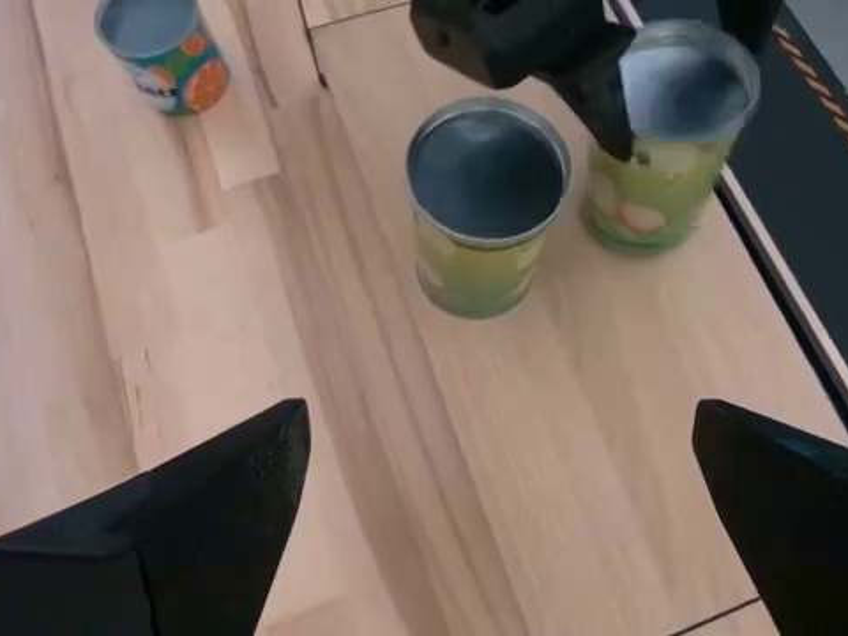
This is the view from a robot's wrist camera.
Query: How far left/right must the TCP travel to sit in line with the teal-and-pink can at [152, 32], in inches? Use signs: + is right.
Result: -8.1
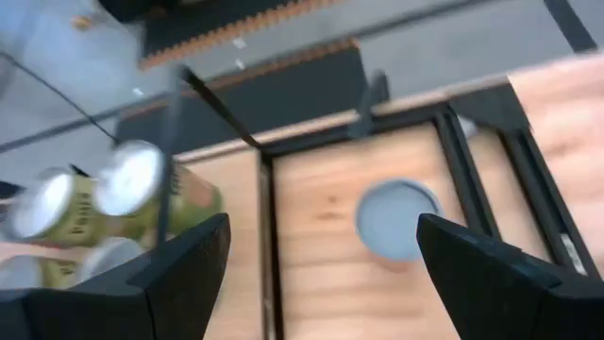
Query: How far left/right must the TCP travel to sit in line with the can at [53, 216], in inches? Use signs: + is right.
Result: -9.3
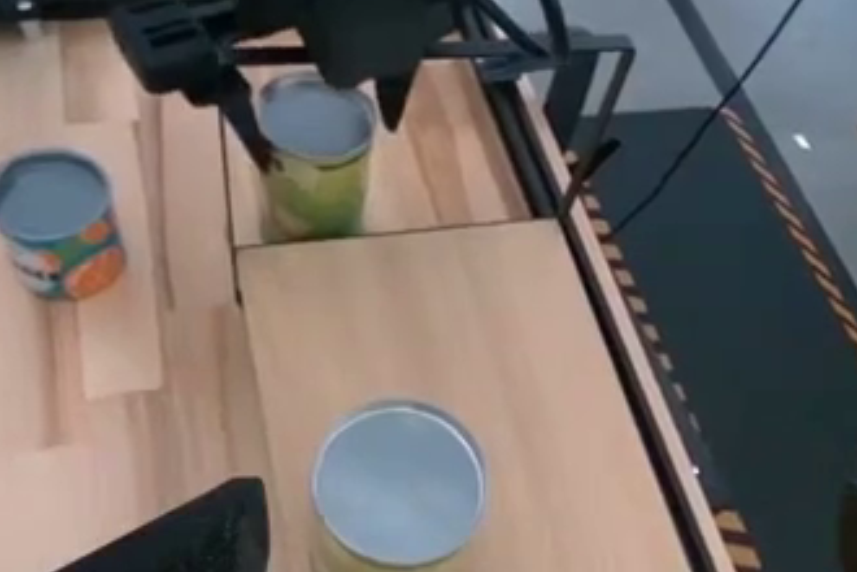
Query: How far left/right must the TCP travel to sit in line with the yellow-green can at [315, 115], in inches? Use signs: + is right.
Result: -4.2
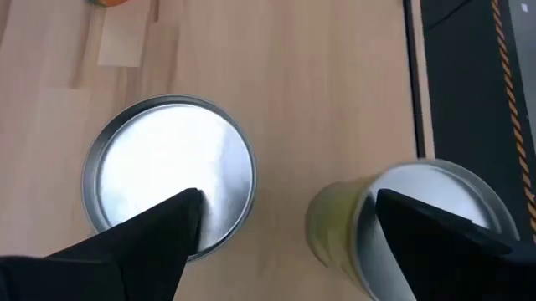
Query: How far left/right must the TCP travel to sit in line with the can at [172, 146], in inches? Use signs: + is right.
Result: -2.0
